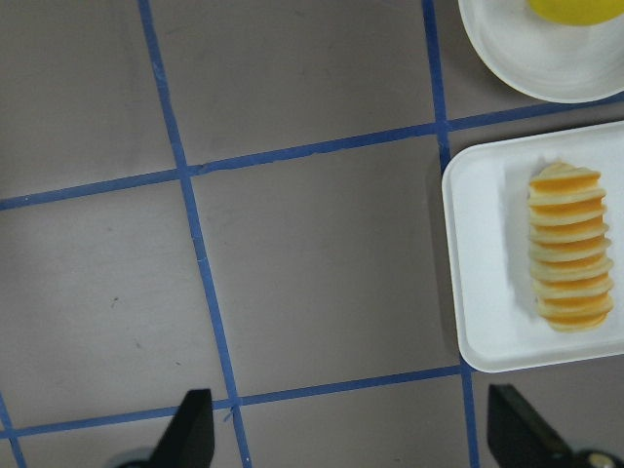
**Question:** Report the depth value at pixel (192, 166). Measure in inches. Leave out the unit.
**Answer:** 16.4

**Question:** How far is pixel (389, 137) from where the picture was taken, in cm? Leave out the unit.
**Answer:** 40.8

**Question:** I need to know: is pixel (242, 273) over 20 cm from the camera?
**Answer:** Yes.

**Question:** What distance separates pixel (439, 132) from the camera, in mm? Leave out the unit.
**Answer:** 406

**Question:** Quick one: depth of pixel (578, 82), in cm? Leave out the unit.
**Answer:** 38.6

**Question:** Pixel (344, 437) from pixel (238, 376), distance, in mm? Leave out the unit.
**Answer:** 130

